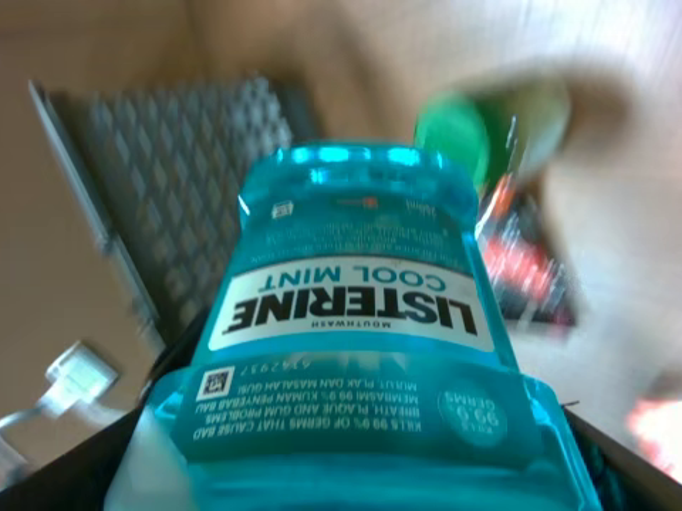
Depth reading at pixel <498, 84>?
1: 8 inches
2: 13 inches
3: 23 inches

2

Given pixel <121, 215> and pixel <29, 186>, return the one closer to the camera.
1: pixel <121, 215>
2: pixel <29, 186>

1

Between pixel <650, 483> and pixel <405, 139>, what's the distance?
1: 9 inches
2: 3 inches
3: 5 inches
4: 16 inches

4

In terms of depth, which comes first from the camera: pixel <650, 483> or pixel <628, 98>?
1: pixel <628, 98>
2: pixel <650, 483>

2

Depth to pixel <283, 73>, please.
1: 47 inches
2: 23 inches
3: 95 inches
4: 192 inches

2

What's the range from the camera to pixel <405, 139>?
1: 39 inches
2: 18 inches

2

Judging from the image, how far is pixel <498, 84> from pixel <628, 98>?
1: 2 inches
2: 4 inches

2

